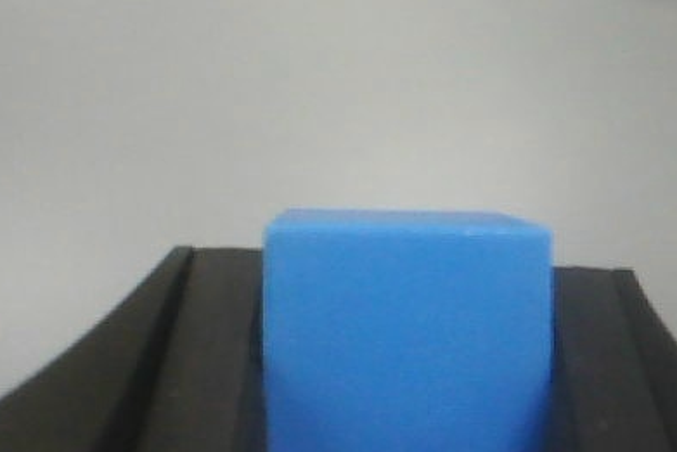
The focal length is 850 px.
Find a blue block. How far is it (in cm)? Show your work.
Location: (406, 326)
Endpoints: (264, 364), (549, 364)
Apparent size = 549 - 264 = 285 px
Real size ~ 3.8 cm
Depth = focal length * real size / apparent size = 850 * 3.8 / 285 = 11.3 cm
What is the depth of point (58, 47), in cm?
147.7
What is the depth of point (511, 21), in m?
1.510
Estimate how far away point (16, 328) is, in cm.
116.8
